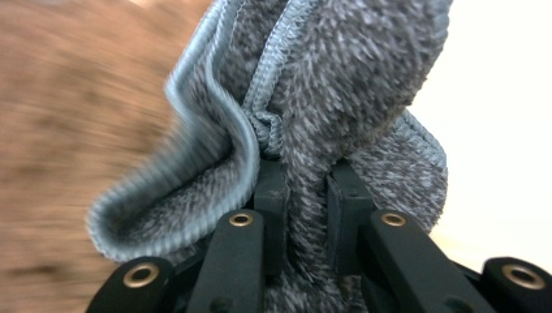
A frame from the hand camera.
(1) Find the distance between the grey knitted garment near (x=313, y=91) and the camera. A rough figure will do.
Solution: That's 0.08 m.
(2) Measure the straight-line distance from pixel (x=111, y=13) to the grey knitted garment near (x=313, y=91). A rough figure will do.
Solution: It's about 0.24 m.
(3) What's the camera's distance to pixel (x=550, y=145)? A rough figure will do.
Solution: The depth is 0.17 m.
(4) 0.5 m — is pixel (x=111, y=13) closer than that to the camera? Write 1 for yes and 0 for no.
Solution: 1
(5) Guess how far pixel (x=510, y=50) is from the lens. A rough figure will do.
Solution: 0.19 m, roughly.
(6) Of the two, pixel (x=283, y=148) and pixel (x=180, y=43), which one is farther back?
Solution: The farther one is pixel (x=180, y=43).
(7) How long would a straight line from pixel (x=283, y=148) to pixel (x=94, y=55) be? A rough figure will do.
Solution: Looks like 0.21 m.
